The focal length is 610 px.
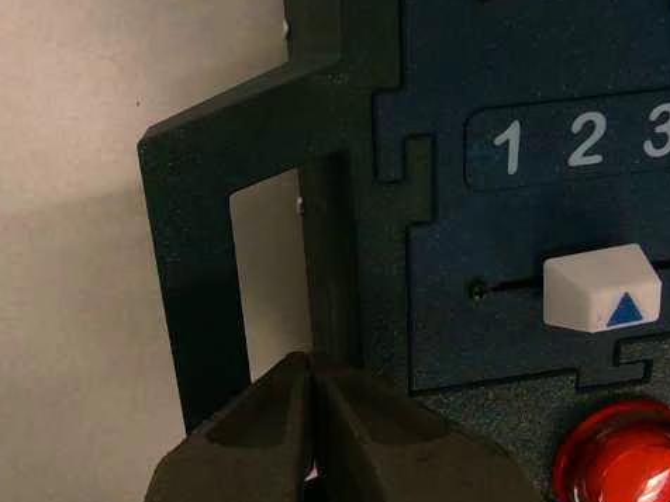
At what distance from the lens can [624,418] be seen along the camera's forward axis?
0.142m

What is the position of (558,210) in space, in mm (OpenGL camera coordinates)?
(43, 8, -124)

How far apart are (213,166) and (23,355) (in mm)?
137

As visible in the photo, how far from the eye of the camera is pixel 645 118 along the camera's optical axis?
0.397 feet

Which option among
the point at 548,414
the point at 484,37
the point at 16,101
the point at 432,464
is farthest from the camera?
the point at 16,101

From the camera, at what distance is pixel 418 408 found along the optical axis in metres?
0.104

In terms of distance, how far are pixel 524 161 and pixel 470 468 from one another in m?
0.061

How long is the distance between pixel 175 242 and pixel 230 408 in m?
0.032

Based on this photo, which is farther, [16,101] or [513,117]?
[16,101]

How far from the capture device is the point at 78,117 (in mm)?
182

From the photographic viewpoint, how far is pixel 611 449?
5.50 inches

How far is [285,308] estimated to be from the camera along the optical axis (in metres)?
0.211

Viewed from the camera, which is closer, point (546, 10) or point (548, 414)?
point (546, 10)

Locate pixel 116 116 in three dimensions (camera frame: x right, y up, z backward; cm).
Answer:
(-6.8, 4.2, -18.4)

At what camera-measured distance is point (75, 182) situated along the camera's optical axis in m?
0.187

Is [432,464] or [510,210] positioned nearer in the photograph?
[432,464]

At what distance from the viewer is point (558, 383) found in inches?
5.43

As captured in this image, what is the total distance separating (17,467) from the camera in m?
0.212

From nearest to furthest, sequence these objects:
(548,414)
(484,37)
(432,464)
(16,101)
(432,464)
(484,37)
(548,414)
(16,101)

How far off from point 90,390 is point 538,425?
5.88 inches

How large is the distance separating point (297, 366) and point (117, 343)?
107mm

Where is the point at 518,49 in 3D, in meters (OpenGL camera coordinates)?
(0.032, 0.035, -0.112)

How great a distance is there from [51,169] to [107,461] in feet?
0.364
